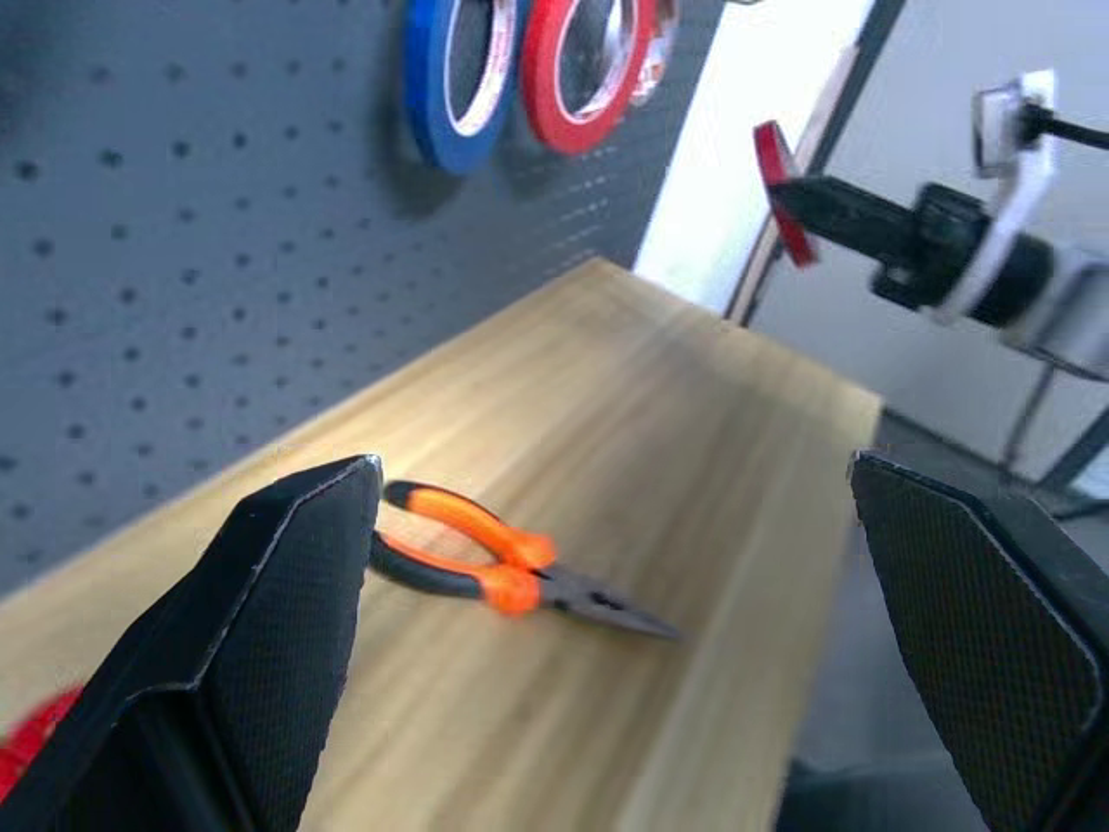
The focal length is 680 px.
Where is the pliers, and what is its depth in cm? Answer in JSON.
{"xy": [525, 581], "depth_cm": 31.8}
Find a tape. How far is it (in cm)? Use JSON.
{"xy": [567, 130], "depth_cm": 41.1}
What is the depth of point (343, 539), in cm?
8.9
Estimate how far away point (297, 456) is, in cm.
35.5
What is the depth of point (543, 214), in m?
0.505
